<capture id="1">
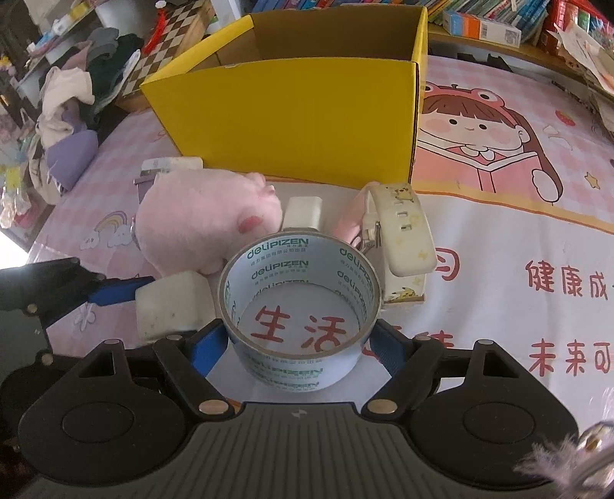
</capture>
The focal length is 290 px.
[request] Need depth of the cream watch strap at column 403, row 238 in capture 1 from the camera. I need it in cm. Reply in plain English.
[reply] Close to 11.3 cm.
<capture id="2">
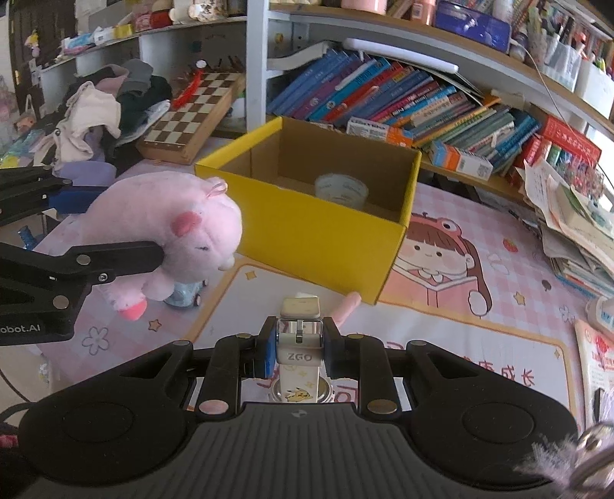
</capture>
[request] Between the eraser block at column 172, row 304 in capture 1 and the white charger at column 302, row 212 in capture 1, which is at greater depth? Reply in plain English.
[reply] The white charger is more distant.
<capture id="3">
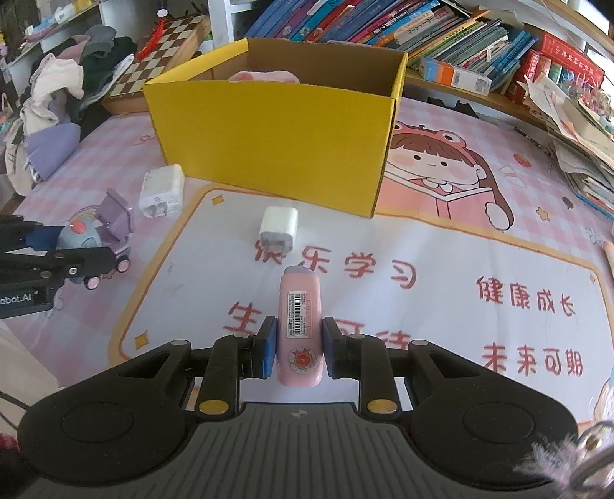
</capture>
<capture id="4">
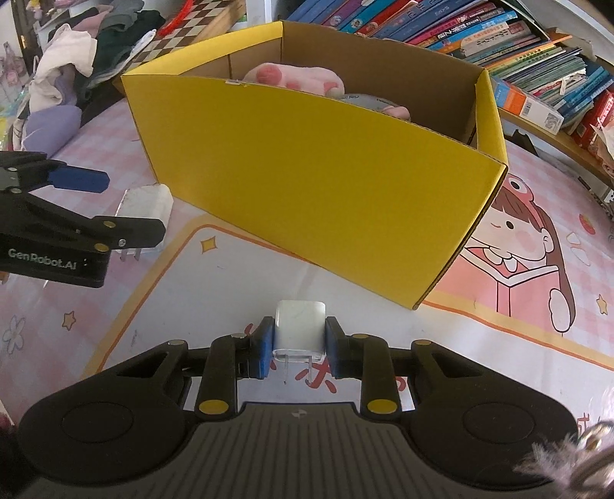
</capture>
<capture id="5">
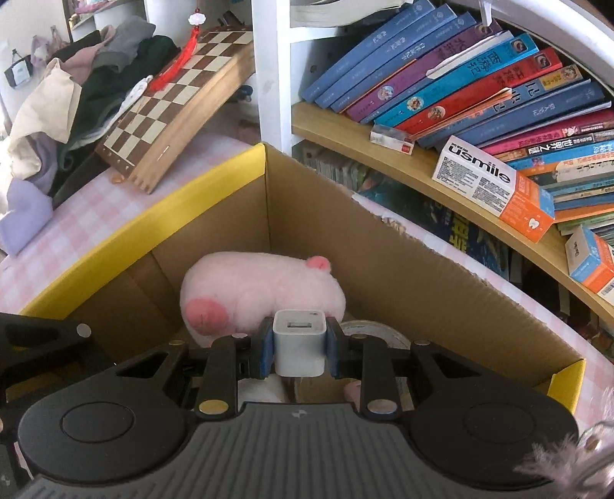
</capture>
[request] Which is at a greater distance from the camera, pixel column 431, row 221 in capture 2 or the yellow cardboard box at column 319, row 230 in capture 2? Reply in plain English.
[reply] I'd go with pixel column 431, row 221 in capture 2.
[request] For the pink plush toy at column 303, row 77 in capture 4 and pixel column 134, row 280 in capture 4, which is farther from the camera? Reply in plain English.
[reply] The pink plush toy at column 303, row 77 in capture 4 is more distant.
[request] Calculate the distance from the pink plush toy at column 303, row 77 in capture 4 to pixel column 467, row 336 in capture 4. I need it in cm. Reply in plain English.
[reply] Estimated: 26.3 cm.
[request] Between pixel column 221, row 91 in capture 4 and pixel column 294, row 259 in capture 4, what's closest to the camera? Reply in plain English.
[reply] Pixel column 221, row 91 in capture 4 is in front.
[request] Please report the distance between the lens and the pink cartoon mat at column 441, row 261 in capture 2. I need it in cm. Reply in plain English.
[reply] Maybe 39.2 cm.
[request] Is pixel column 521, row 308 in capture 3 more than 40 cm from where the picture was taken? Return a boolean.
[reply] false
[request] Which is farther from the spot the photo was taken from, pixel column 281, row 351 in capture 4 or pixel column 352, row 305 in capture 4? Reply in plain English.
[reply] Pixel column 352, row 305 in capture 4.
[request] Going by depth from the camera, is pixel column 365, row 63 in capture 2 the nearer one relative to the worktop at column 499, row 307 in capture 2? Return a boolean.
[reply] false
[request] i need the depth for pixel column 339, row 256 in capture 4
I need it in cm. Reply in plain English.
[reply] Roughly 17.6 cm.
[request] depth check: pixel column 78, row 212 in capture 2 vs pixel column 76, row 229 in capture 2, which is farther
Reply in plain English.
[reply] Pixel column 76, row 229 in capture 2 lies farther out.
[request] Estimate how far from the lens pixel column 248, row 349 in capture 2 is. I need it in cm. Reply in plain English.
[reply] Approximately 9.6 cm.
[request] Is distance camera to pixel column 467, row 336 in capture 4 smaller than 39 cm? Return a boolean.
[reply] true
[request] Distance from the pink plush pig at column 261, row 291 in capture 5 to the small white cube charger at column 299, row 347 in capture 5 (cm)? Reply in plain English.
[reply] Somewhere around 4.8 cm.
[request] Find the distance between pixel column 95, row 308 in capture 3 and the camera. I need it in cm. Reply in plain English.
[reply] About 20.6 cm from the camera.
